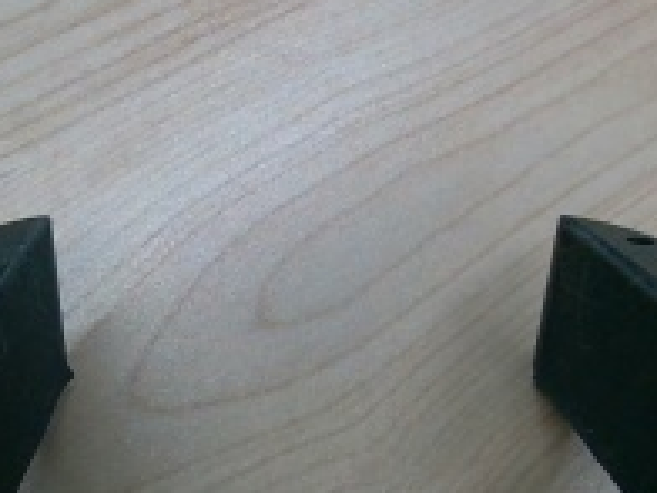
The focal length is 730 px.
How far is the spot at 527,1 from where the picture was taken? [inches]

5.6

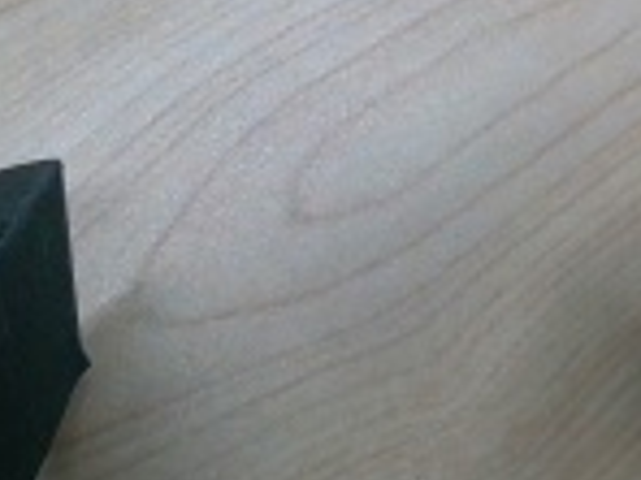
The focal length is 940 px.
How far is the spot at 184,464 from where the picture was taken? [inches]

3.9

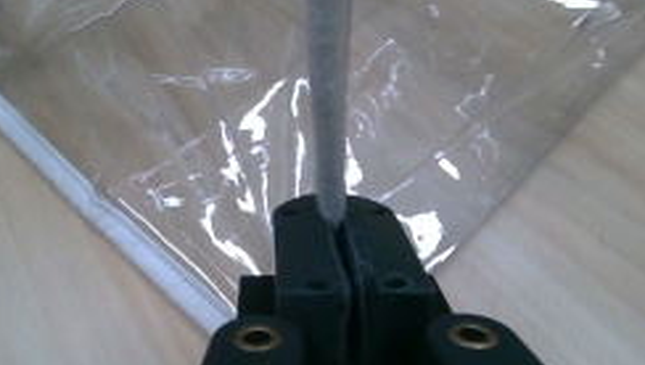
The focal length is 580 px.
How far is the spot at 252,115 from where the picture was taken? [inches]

9.4

